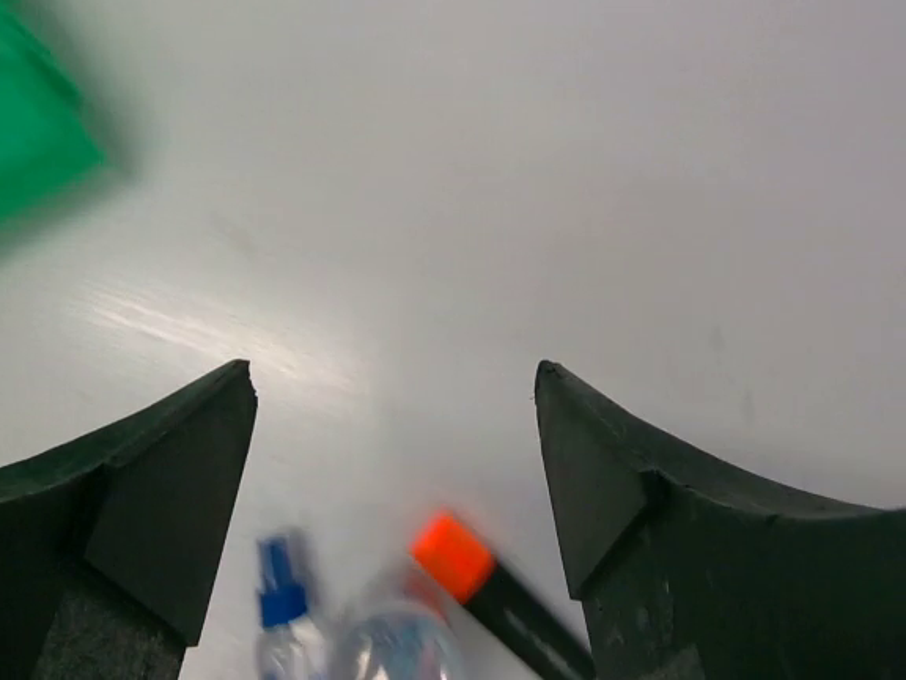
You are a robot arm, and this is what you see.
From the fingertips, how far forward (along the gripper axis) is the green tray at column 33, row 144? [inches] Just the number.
6.7
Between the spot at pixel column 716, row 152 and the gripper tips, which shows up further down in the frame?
the gripper tips
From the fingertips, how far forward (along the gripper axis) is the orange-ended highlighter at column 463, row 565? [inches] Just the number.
0.3
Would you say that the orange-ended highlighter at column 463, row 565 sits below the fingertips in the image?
yes
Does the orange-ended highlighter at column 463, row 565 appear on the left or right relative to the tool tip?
right
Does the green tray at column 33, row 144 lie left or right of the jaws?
left
